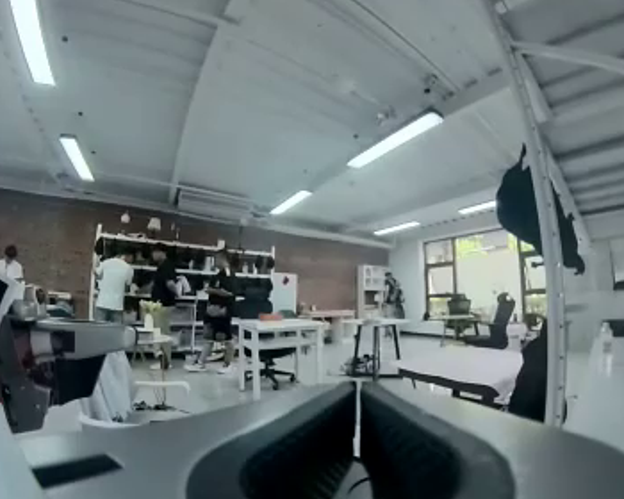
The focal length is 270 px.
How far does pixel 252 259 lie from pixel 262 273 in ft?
1.060

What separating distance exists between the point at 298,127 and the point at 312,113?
0.300 meters

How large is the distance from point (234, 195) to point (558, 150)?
4.840 metres

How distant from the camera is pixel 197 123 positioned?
2.871m

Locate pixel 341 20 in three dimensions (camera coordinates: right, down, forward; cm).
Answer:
(13.9, -162.0, 156.2)

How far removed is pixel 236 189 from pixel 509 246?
4.801 meters

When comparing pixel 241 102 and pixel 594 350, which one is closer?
pixel 594 350

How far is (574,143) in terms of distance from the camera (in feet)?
1.554

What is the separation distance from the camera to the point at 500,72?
1.652 metres

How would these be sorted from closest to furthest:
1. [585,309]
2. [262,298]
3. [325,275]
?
1. [585,309]
2. [262,298]
3. [325,275]

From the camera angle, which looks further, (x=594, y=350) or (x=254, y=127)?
(x=254, y=127)

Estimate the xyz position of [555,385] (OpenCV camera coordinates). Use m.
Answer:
(0.442, 0.262, 0.340)

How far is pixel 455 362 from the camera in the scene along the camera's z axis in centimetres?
134.1

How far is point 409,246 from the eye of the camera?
491.2 cm

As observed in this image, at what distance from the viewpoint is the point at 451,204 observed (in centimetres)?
395.4

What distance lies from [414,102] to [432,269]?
10.425ft

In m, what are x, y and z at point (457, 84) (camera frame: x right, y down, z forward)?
(1.242, -1.507, 1.950)

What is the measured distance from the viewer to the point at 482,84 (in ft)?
5.933

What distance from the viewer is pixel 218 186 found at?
14.995 ft

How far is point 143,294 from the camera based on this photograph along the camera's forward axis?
3810 millimetres

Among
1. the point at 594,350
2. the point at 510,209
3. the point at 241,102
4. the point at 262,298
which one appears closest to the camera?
the point at 510,209

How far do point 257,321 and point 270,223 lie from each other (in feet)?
8.114

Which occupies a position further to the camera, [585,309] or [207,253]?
[207,253]
